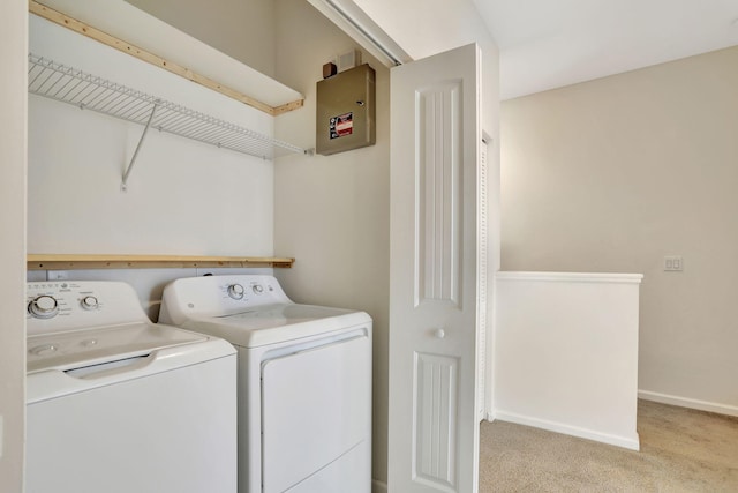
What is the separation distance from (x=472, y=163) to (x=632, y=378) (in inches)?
73.5

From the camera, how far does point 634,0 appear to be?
7.62 feet

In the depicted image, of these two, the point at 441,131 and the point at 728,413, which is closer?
the point at 441,131

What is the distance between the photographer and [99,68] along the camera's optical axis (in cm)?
153

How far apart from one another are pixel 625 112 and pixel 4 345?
405 centimetres

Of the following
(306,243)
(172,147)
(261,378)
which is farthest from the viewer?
(306,243)

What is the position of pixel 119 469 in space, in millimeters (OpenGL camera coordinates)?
(-612, -546, -903)

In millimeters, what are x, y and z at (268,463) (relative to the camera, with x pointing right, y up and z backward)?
(-338, -726, -1234)

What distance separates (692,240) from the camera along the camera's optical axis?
2.94 meters

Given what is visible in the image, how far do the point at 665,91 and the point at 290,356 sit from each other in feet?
12.0

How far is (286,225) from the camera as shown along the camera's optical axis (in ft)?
7.27

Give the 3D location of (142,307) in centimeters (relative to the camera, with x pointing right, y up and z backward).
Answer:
(-98, -26, -159)

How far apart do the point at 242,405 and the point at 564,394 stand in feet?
7.22

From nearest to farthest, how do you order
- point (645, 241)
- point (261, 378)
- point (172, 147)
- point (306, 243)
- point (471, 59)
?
1. point (261, 378)
2. point (471, 59)
3. point (172, 147)
4. point (306, 243)
5. point (645, 241)

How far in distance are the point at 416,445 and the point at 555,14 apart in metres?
2.76

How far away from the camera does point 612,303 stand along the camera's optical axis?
235cm

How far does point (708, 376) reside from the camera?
288 cm

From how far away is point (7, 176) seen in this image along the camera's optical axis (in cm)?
56

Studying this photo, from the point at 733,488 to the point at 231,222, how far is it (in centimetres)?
298

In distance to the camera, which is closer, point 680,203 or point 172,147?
point 172,147

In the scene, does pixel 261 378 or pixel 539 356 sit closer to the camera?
pixel 261 378

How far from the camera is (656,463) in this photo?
2109mm

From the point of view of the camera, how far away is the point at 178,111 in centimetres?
156
